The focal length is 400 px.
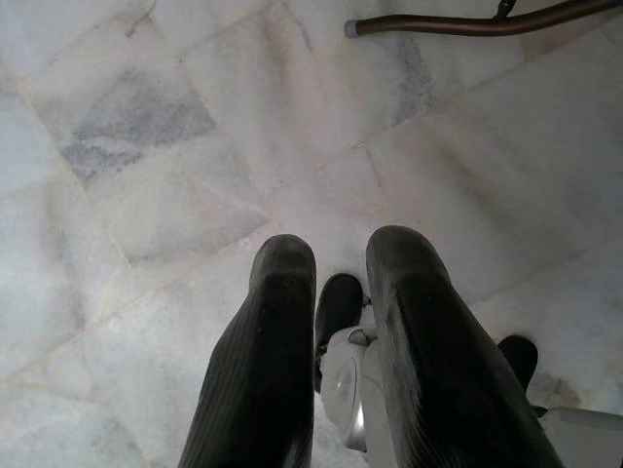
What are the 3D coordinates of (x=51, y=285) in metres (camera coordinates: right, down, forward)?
(-0.450, 0.090, 0.676)

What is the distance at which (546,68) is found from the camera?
67.3 cm

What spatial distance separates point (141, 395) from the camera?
2.194ft

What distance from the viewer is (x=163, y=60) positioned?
67.6 centimetres

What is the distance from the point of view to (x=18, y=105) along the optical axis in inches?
26.84

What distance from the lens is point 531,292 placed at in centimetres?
66.2

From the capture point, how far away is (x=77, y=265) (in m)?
0.675

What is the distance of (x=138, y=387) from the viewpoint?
0.669 meters

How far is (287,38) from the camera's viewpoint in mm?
688

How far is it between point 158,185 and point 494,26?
22.50 inches

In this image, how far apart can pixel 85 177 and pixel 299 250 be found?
0.703m

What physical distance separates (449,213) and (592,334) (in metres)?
0.311

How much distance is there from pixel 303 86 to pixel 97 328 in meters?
0.542

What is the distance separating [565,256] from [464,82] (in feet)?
1.115

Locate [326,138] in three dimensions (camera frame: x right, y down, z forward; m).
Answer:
(0.021, -0.159, 0.675)

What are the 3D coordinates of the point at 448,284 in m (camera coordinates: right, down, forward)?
(0.028, 0.011, 0.082)

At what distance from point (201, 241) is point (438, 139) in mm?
439

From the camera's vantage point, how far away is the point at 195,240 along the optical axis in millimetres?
671
